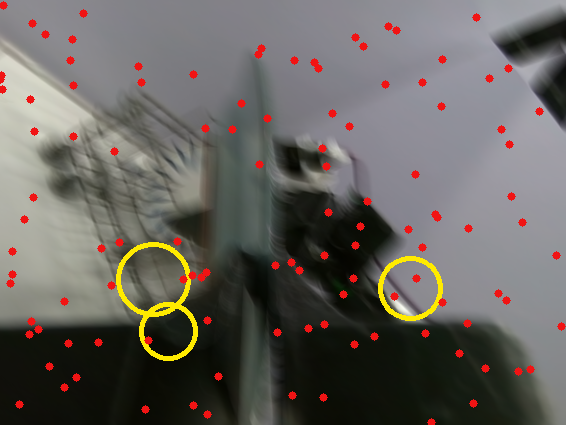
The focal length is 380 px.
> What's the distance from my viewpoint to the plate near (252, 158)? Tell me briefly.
I'd say 6.1 in.
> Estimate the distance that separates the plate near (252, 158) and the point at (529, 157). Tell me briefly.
Best guess: 38.3 in.
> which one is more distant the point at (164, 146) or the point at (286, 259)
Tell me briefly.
It's the point at (164, 146).
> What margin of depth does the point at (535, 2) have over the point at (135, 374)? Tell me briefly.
Close to 34.4 in.
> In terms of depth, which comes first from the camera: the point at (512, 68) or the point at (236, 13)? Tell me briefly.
It's the point at (236, 13).
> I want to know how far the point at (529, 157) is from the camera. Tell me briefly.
Maybe 35.7 in.
